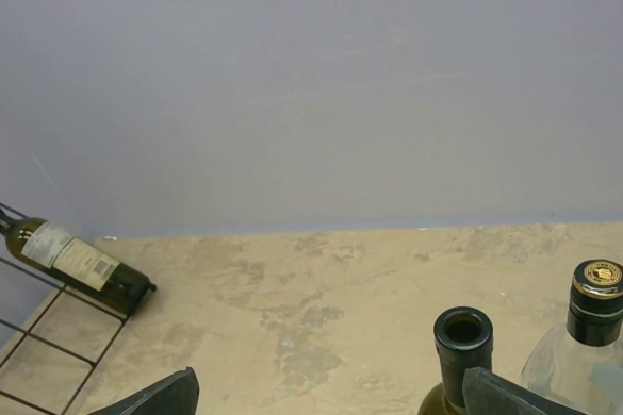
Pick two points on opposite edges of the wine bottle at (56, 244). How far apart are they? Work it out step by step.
True size ≈ 7.1 cm
Opposite edges: (42, 271), (64, 230)
Apparent size = √((64 − 42)² + (271 − 230)²) = 47 px
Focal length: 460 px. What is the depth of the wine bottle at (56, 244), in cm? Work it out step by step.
Depth = focal length × true size ÷ apparent size = 460 × 7.1 ÷ 47 = 69.5 cm
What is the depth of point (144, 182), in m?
0.857
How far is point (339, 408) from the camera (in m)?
0.550
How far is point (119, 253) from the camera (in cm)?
92.4
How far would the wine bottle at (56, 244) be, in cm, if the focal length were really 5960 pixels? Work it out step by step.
Depth = focal length × true size ÷ apparent size = 5960 × 7.1 ÷ 47 = 900.3 cm
